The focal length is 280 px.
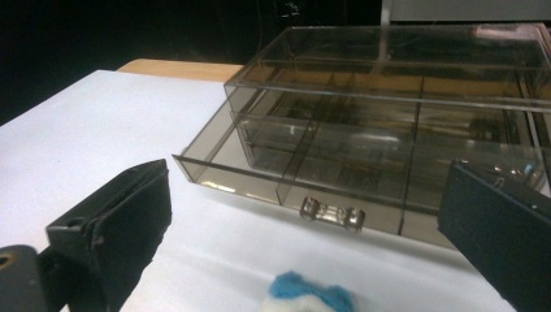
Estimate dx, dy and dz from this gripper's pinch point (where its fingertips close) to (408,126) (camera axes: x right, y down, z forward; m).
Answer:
(0.085, -0.027, 0.086)

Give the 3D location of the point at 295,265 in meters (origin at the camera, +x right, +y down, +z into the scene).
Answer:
(0.016, 0.087, 0.222)

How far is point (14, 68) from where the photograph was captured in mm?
778

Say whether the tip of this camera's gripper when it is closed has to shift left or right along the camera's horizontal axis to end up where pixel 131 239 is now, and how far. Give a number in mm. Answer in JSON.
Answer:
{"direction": "left", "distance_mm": 44}

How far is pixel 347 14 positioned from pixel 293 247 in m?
1.874

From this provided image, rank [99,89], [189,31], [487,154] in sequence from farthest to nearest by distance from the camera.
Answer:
[189,31] → [99,89] → [487,154]

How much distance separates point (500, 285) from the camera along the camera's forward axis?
0.225 feet

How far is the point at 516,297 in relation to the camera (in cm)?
6.5

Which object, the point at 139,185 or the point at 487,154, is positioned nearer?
the point at 139,185

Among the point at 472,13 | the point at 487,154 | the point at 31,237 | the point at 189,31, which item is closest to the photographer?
the point at 487,154

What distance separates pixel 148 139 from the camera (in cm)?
38.7

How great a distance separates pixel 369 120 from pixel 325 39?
0.471ft

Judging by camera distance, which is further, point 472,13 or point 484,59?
point 472,13

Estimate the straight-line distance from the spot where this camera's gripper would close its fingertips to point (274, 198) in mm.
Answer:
72

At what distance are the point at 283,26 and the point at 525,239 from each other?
1891mm

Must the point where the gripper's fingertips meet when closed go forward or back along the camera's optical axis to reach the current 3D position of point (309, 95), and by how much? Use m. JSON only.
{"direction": "forward", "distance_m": 0.103}

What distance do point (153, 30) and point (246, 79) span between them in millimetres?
1411

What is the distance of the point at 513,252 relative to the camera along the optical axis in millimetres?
65

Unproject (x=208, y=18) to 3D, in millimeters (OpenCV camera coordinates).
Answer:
(-350, -720, 1482)

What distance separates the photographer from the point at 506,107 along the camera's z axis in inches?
6.25

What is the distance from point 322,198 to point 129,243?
109 mm

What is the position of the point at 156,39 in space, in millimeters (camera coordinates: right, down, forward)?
(-603, -591, 1432)

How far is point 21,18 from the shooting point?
2.637ft

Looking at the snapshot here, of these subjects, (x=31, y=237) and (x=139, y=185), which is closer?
(x=139, y=185)

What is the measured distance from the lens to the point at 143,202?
0.238ft

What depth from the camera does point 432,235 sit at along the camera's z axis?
146 millimetres

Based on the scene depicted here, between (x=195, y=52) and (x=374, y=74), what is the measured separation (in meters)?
1.550
